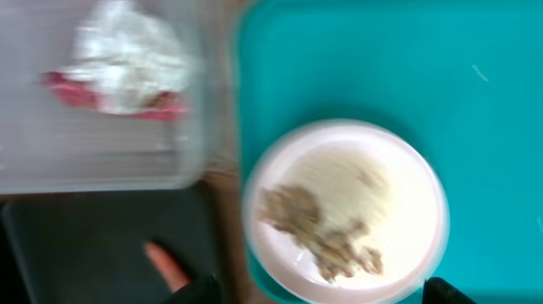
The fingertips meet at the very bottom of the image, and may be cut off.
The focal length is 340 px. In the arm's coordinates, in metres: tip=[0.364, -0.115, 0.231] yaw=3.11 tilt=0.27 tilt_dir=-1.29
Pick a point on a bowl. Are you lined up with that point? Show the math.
Bowl: at (330, 149)
Going straight down, the gripper lands at: (342, 157)
Gap right in the picture ~ -0.012 m
Gap up in the picture ~ 0.008 m
Picture right, in the arm's axes = (cos(yaw), sin(yaw)) = (cos(3.11), sin(3.11)) = (-1.000, 0.032)
Picture up, in the arm's axes = (-sin(yaw), cos(yaw)) = (-0.032, -1.000)
Move = gap right * picture right + gap up * picture up = -0.012 * (-1.000, 0.032) + 0.008 * (-0.032, -1.000) = (0.012, -0.008) m
New position = tip + move = (0.364, -0.115) + (0.012, -0.008) = (0.376, -0.123) m
Length of the move = sqrt(0.012**2 + (-0.008)**2) = 0.014 m
Lined up (within 0.02 m)? 0.014 < 0.02, so yes
